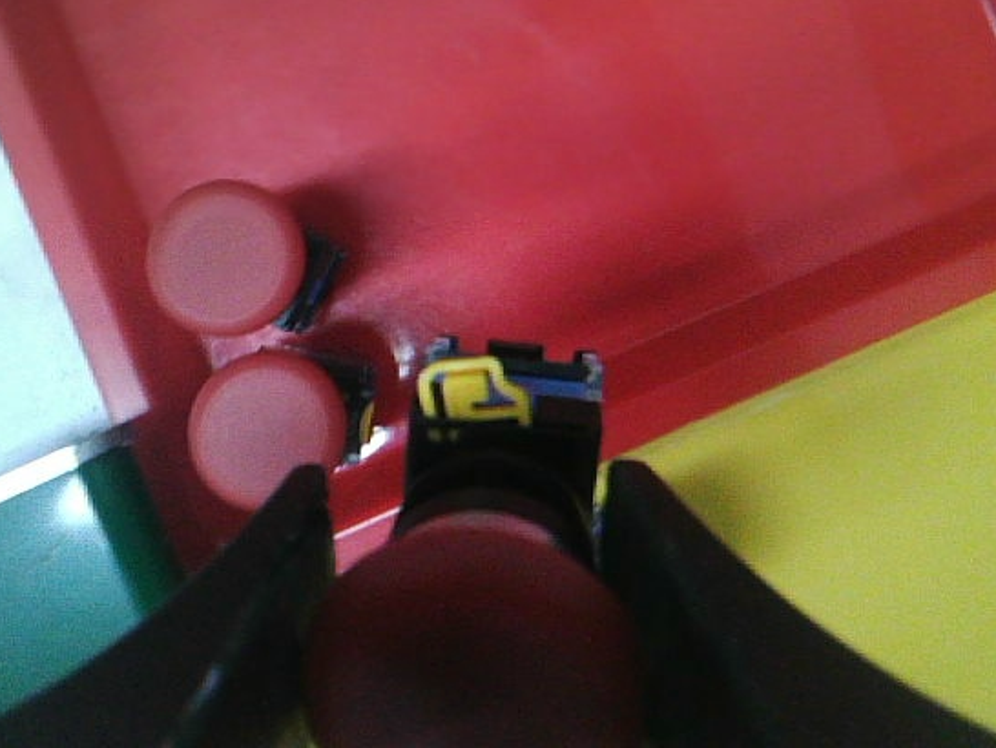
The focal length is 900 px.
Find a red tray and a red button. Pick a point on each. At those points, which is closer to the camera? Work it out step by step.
Red tray: pixel (706, 128), depth ≈ 30.0 cm
Red button: pixel (225, 254), depth ≈ 22.3 cm
Comparison: 22.3 < 30.0
Answer: red button
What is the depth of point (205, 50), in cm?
30.2
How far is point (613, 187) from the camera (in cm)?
30.0
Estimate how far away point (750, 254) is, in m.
0.299
